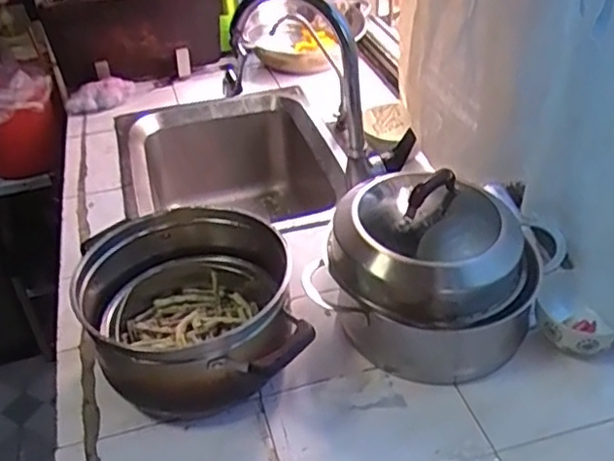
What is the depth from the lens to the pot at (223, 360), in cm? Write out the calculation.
Edge pixels: (82, 325), (313, 326)
Real size parallel to the image plane ≈ 26.9 cm
Size in the image = √((313 − 82)² + (326 − 325)²) = 231 px
Focal length ≈ 660 px
Distance from the camera = focal length × real size / size in the image = 660 × 26.9 / 231 = 76.9 cm
